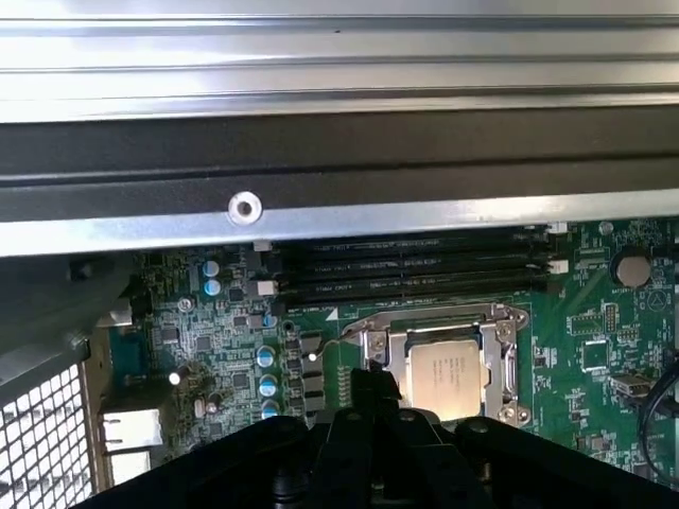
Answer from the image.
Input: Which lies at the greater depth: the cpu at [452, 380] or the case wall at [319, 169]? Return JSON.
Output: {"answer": "cpu"}
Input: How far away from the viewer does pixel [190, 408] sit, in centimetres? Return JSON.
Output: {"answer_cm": 21.1}
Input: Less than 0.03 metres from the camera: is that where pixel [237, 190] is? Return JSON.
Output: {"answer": false}
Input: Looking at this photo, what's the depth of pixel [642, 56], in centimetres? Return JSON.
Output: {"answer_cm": 24.7}
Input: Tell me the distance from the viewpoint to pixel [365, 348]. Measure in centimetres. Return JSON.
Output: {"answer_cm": 21.4}
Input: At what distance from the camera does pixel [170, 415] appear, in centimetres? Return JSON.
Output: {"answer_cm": 19.8}
